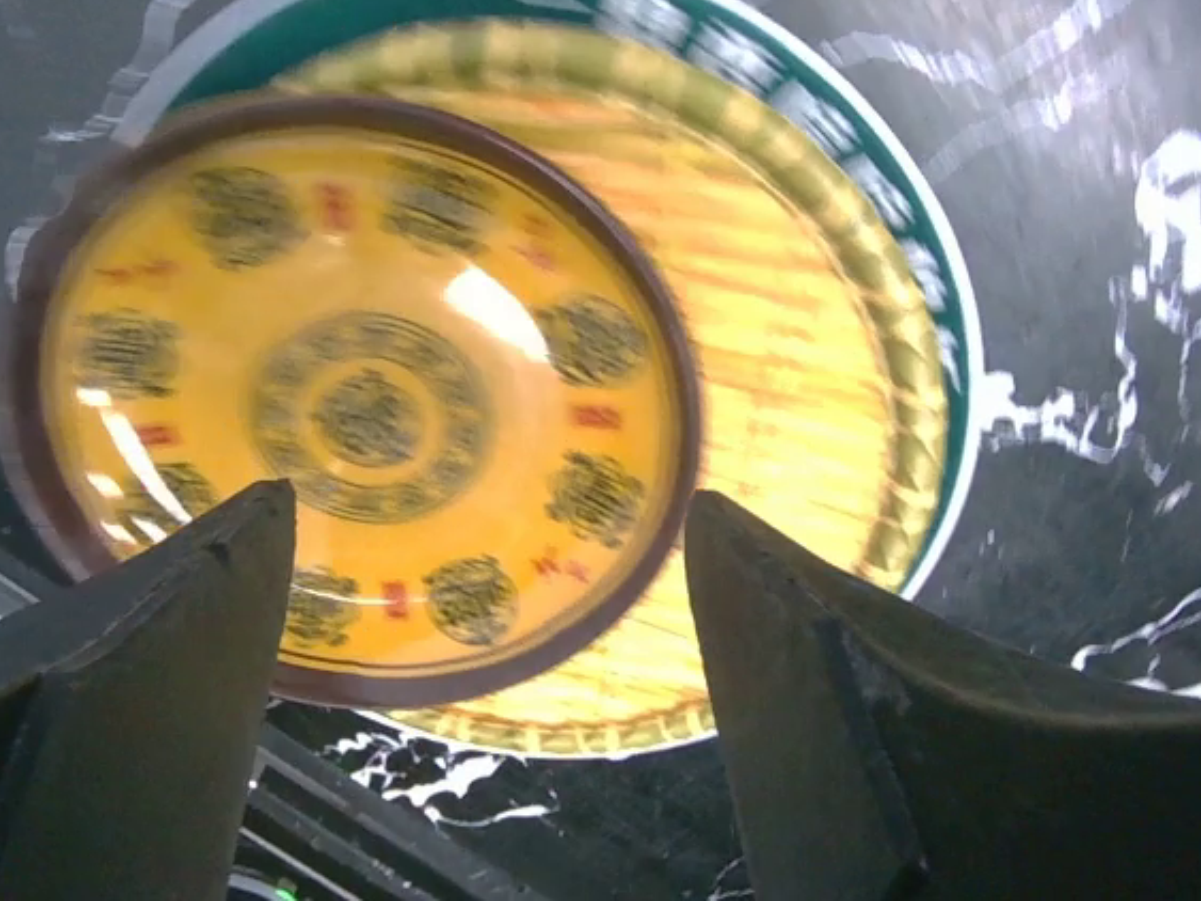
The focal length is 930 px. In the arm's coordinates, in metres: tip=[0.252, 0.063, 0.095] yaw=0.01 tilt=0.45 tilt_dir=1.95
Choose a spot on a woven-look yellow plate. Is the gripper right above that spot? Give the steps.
Woven-look yellow plate: at (338, 304)
Where the gripper would land: (536, 358)
Error right in the picture: about -0.043 m
Error up in the picture: about 0.011 m
Picture right, in the arm's axes = (cos(yaw), sin(yaw)) = (cos(0.01), sin(0.01)) = (1.000, 0.010)
Picture up, in the arm's axes = (-sin(yaw), cos(yaw)) = (-0.010, 1.000)
Move = error right * picture right + error up * picture up = -0.043 * (1.000, 0.010) + 0.011 * (-0.010, 1.000) = (-0.043, 0.011) m
Target = tip + move = (0.252, 0.063) + (-0.043, 0.011) = (0.209, 0.074) m
Distance to move = sqrt((-0.043)^2 + 0.011^2) = 0.044 m
Lined up (within 0.02 m)? 0.044 >= 0.02, so no
